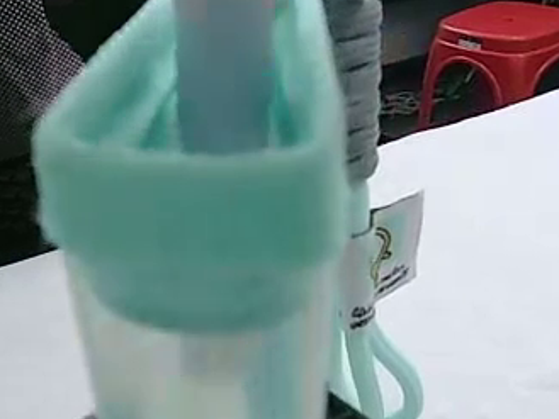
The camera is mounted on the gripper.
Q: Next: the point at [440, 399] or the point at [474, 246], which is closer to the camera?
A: The point at [440, 399].
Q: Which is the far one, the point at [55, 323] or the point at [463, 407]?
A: The point at [55, 323].
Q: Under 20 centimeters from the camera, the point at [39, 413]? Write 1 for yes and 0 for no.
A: 0
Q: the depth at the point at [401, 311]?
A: 38.4 centimeters.
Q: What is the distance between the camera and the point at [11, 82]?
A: 64.4 centimeters.
